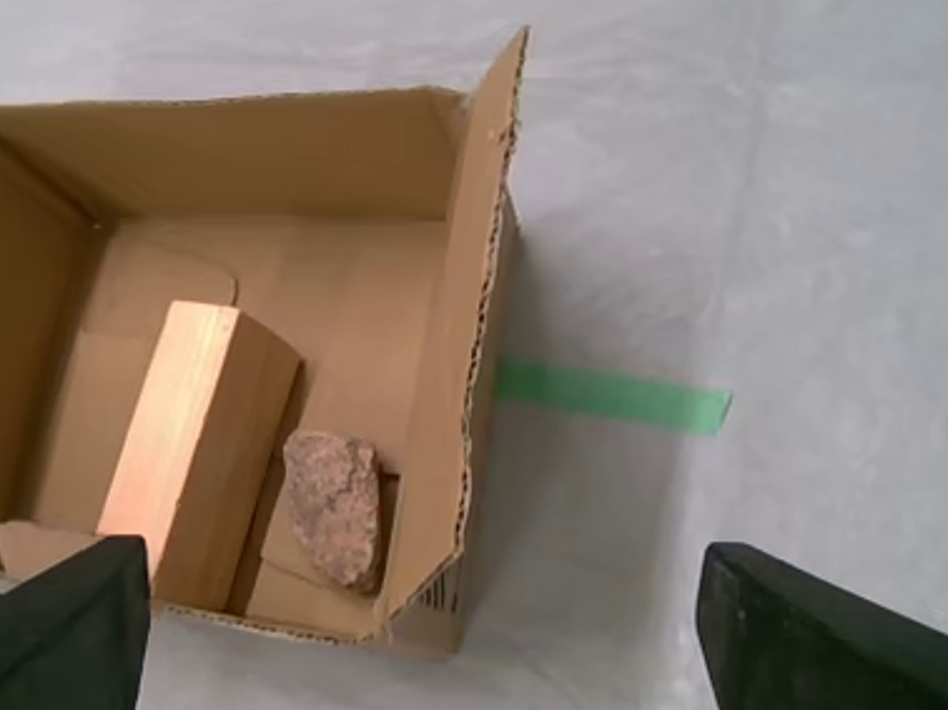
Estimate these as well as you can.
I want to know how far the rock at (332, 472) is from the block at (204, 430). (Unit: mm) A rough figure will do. 55 millimeters
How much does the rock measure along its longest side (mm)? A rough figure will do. 58 millimeters
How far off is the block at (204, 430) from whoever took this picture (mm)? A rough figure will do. 388 millimeters
